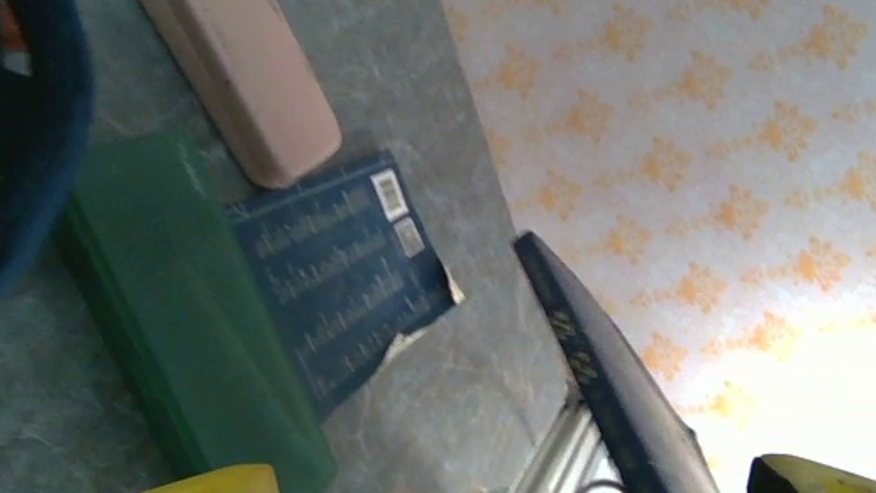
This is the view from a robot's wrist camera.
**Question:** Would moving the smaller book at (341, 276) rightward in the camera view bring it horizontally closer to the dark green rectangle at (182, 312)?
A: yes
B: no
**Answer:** B

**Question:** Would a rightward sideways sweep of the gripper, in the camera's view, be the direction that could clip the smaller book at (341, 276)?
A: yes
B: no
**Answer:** B

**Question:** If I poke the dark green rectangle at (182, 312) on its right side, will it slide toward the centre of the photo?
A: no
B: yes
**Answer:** A

